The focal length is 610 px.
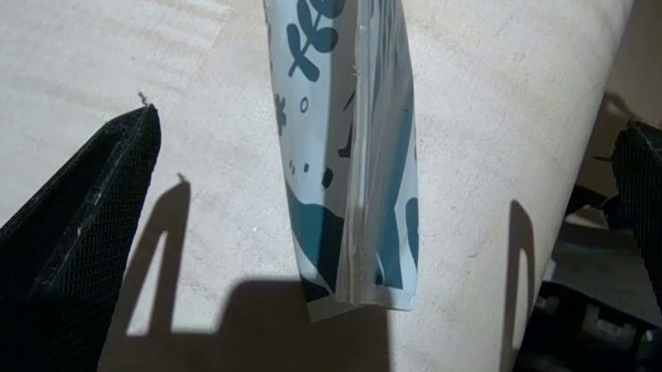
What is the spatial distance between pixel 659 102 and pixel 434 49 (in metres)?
1.017

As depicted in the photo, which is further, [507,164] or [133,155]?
[507,164]

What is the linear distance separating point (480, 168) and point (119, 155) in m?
0.118

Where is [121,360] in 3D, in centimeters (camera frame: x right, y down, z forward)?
(-5.5, 4.6, 16.5)

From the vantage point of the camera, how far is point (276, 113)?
0.599 ft

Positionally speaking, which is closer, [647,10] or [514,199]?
[514,199]

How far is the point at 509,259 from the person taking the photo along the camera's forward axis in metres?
0.187

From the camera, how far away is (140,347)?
0.546 ft

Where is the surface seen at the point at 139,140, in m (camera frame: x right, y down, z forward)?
(-0.035, -0.008, 0.112)

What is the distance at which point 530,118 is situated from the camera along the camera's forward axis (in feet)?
0.646

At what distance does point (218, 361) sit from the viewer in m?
0.168

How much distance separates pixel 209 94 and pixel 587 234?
63.1 centimetres

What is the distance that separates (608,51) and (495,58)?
4.7 cm

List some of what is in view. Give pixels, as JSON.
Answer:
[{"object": "bag", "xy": [339, 38]}]

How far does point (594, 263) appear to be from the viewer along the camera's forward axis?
703 millimetres

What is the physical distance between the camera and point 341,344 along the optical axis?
172 millimetres

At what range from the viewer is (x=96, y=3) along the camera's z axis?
18.9cm

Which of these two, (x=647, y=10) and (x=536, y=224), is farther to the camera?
(x=647, y=10)
